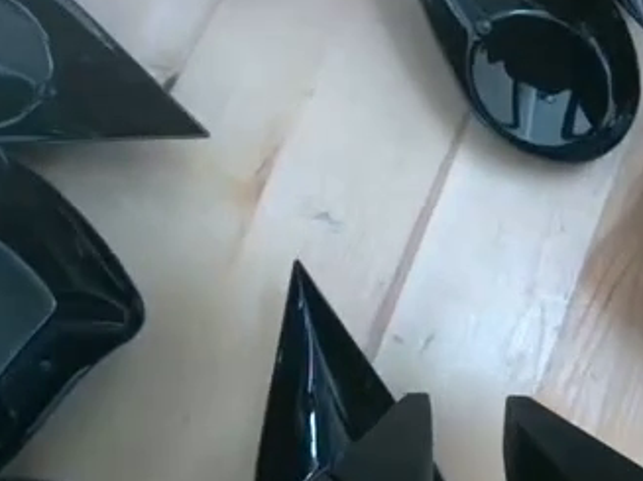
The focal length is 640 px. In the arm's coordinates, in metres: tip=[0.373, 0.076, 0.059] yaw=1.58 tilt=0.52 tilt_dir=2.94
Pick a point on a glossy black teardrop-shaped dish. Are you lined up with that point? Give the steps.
Glossy black teardrop-shaped dish: pixel (313, 397)
Where the gripper would land: (421, 411)
Gap right in the picture ≈ -0.027 m
Gap up in the picture ≈ 0.004 m
Picture right, in the arm's axes = (cos(yaw), sin(yaw)) = (cos(1.58), sin(1.58)) = (-0.009, 1.000)
Picture up, in the arm's axes = (-sin(yaw), cos(yaw)) = (-1.000, -0.009)
Move = gap right × picture right + gap up × picture up = -0.027 × (-0.009, 1.000) + 0.004 × (-1.000, -0.009) = (-0.004, -0.027) m
Target = tip + move = (0.373, 0.076) + (-0.004, -0.027) = (0.369, 0.049) m
Distance to move = √((-0.004)² + (-0.027)²) = 0.027 m
Lined up (within 0.02 m)? 0.027 ≥ 0.02, so no
